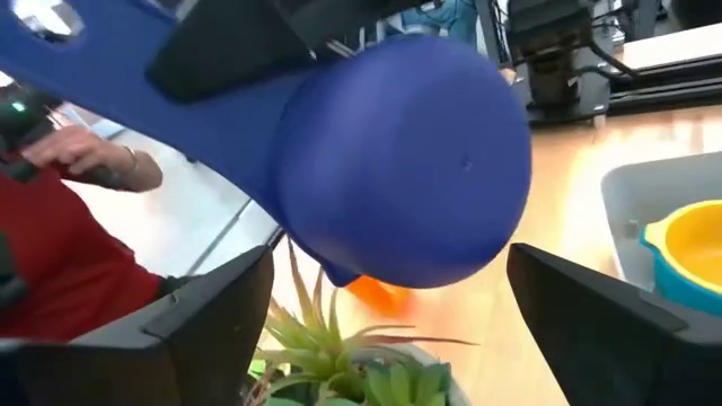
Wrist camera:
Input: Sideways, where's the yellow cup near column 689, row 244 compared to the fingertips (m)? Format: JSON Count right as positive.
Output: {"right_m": 0.230}
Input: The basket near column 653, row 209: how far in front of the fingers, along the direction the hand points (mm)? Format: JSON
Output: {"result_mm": 176}
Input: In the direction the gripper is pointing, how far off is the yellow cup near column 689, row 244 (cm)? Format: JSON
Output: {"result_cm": 14.1}
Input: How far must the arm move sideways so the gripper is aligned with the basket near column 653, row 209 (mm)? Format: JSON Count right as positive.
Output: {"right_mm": 227}
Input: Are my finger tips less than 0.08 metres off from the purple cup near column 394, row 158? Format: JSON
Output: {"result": true}
